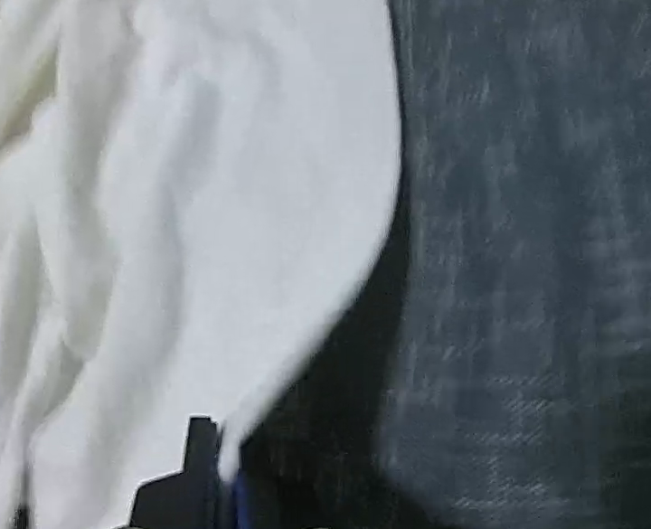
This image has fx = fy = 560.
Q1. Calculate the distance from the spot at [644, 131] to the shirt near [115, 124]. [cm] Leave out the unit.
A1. 17.8

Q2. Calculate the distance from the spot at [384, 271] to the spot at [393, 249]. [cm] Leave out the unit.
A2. 0.7

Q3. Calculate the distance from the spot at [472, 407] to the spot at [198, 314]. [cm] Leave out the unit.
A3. 8.2

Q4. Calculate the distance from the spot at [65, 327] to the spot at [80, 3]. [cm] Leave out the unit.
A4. 15.3

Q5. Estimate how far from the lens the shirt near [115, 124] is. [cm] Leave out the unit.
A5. 19.4

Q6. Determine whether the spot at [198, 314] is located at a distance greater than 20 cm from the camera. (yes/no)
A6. No.

